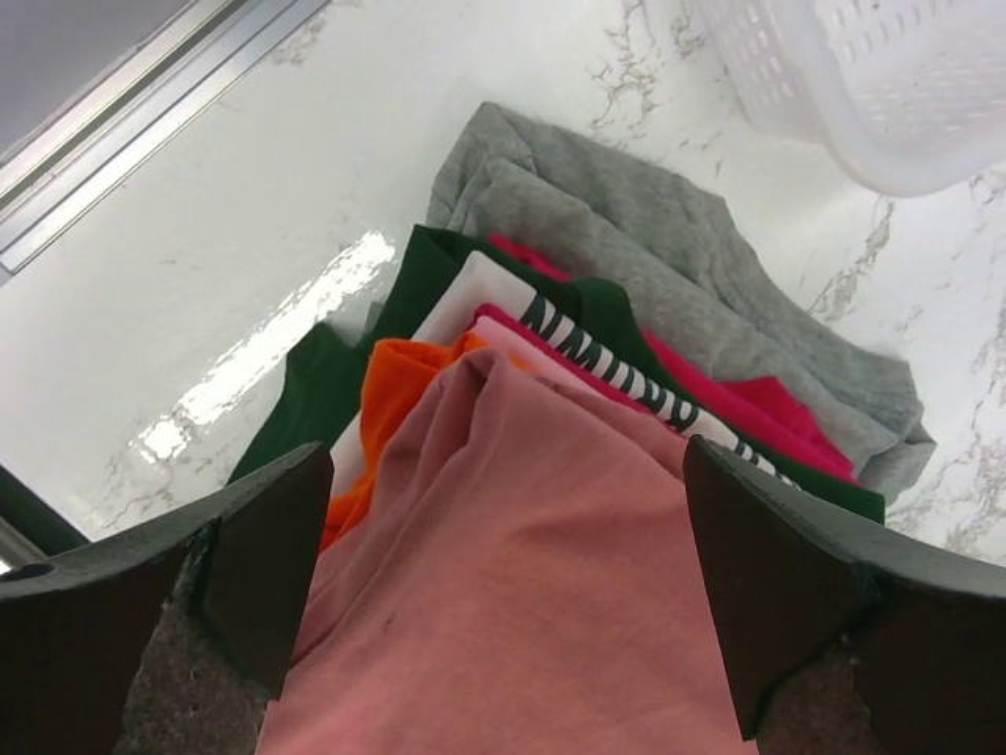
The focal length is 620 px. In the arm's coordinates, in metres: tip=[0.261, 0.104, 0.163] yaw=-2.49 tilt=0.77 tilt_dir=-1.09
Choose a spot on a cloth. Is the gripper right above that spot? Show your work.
Cloth: pixel (605, 213)
Spot straight below the gripper: (500, 449)
Offset right in the image ≈ 0.069 m
Offset up in the image ≈ 0.078 m
Image right, in the arm's axes = (cos(yaw), sin(yaw)) = (cos(-2.49), sin(-2.49)) = (-0.795, -0.606)
Image up, in the arm's axes = (-sin(yaw), cos(yaw)) = (0.606, -0.795)
Move = offset right × image right + offset up × image up = 0.069 × (-0.795, -0.606) + 0.078 × (0.606, -0.795) = (-0.008, -0.104) m
New position = tip + move = (0.261, 0.104) + (-0.008, -0.104) = (0.253, 0.000) m
Length of the move = √((-0.008)² + (-0.104)²) = 0.104 m
Lined up (within 0.02 m)? 0.104 ≥ 0.02, so no
